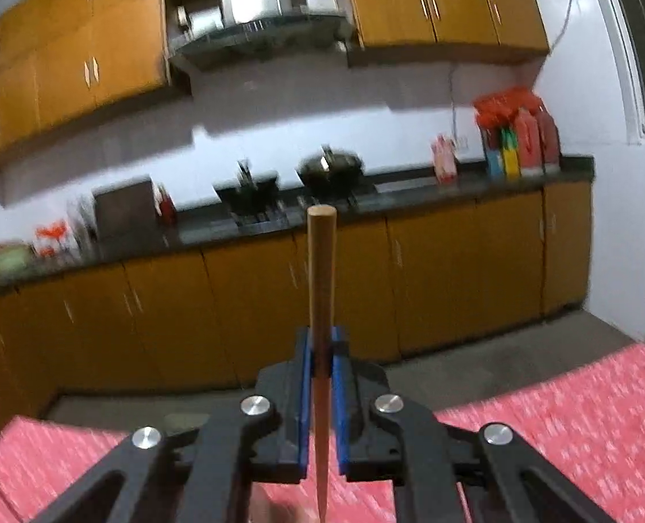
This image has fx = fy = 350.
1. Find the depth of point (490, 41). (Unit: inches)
around 54.6 inches
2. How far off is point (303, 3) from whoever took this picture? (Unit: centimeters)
around 160.4 centimeters
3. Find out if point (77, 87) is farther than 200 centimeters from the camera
no
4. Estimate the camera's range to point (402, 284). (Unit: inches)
around 57.9 inches
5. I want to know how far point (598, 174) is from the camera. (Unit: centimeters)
around 135.5 centimeters
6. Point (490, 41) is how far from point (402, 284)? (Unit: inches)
around 51.8 inches
